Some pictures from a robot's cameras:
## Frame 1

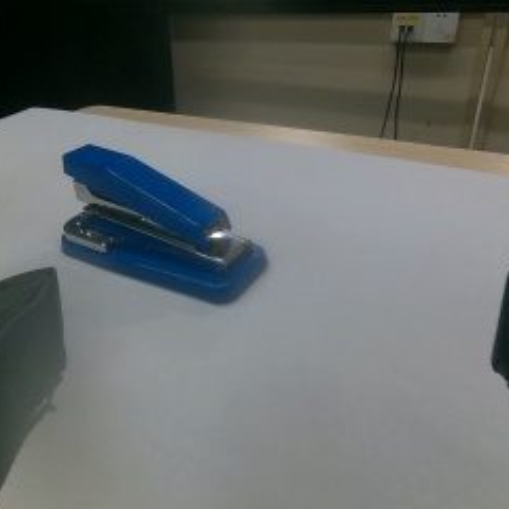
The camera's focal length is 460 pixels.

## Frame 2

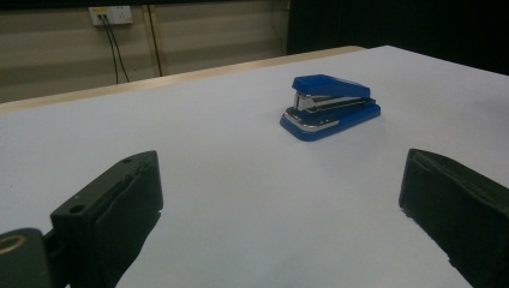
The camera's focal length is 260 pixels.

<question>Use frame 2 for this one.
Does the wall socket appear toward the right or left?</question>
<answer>left</answer>
